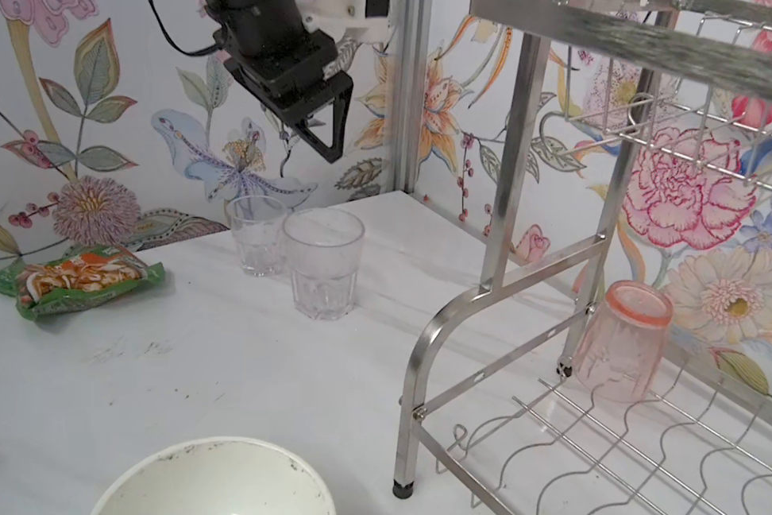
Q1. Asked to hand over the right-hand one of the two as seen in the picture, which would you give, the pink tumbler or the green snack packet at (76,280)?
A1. The pink tumbler

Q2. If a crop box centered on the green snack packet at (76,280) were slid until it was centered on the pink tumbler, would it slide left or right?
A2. Right

